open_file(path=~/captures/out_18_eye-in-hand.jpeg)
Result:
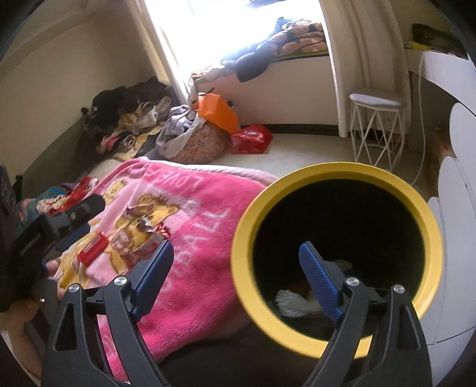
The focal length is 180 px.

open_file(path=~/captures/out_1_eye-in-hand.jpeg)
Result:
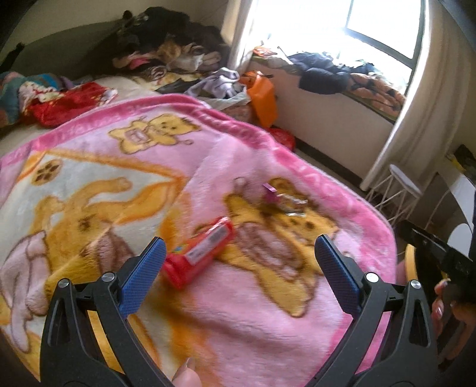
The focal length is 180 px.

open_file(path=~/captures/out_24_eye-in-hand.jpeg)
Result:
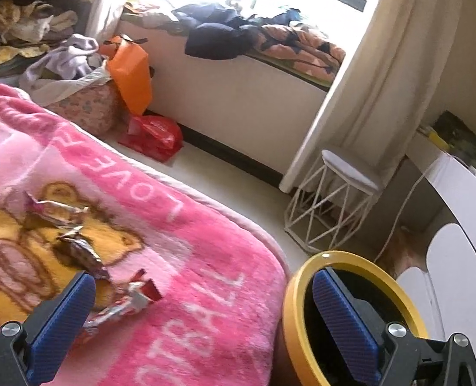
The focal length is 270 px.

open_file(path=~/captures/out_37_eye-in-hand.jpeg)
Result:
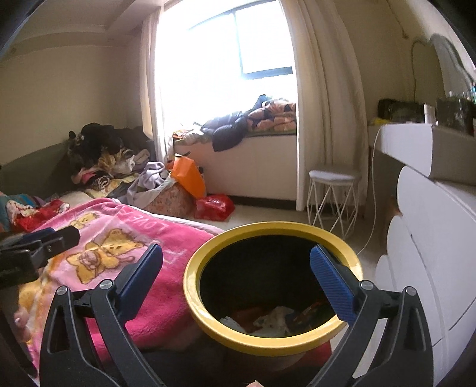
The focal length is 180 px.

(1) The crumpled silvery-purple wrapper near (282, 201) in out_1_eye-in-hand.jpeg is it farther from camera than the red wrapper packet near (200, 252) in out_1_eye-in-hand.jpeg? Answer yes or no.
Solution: Yes
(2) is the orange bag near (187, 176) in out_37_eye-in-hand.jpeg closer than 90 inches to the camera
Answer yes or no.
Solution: Yes
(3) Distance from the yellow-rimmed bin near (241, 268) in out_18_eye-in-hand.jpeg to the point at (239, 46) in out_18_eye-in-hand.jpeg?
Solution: 65.2 inches
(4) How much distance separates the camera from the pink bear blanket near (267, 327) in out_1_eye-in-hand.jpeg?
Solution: 5.5 inches
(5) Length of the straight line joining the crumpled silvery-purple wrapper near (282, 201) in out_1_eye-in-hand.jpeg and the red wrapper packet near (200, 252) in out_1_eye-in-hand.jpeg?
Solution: 6.6 inches
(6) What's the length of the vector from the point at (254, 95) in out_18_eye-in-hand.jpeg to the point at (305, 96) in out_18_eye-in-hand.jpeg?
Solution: 17.5 inches
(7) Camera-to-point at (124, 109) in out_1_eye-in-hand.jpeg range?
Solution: 17.8 inches
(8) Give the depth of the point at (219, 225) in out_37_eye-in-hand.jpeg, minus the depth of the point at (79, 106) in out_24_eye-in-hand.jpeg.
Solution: 13.7 inches
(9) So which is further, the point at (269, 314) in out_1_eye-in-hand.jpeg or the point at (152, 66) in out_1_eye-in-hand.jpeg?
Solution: The point at (152, 66) in out_1_eye-in-hand.jpeg
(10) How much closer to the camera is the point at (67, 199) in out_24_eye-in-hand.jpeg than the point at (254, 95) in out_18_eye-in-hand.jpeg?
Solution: 44.0 inches
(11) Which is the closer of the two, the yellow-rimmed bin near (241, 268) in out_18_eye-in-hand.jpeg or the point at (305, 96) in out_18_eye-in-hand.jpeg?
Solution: The yellow-rimmed bin near (241, 268) in out_18_eye-in-hand.jpeg
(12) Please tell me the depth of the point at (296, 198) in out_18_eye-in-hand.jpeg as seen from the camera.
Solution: 10.7 inches
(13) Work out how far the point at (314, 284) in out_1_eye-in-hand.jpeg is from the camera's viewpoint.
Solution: 7.5 inches
